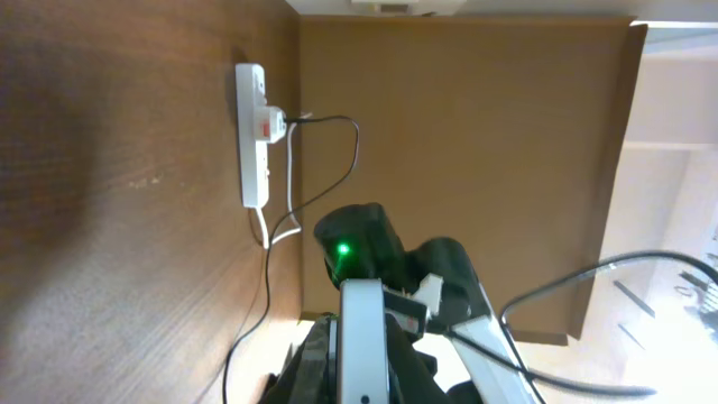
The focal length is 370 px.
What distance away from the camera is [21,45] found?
0.196 m

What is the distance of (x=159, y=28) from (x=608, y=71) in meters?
0.924

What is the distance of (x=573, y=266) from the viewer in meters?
0.969

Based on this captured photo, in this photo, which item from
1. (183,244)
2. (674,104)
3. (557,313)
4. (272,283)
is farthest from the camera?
(674,104)

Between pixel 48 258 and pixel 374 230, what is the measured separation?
0.228 metres

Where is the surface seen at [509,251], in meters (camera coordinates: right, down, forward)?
(0.398, 0.131, 0.967)

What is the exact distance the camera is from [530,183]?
0.914 metres

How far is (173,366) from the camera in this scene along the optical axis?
1.199 feet

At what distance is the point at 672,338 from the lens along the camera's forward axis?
2.438 meters

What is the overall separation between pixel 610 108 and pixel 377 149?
56.2 cm

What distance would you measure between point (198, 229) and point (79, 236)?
0.162 meters

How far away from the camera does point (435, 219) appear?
95.2cm

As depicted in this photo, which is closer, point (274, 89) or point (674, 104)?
point (274, 89)

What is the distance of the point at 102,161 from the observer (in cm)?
25.8

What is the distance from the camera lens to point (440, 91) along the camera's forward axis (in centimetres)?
86.6

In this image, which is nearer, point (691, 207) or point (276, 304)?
point (276, 304)

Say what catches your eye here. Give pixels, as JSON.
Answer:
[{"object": "phone", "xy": [361, 348]}, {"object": "black plug", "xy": [290, 120]}]

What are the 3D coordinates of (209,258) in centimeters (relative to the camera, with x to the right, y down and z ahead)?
(-18.0, 6.7, 43.4)
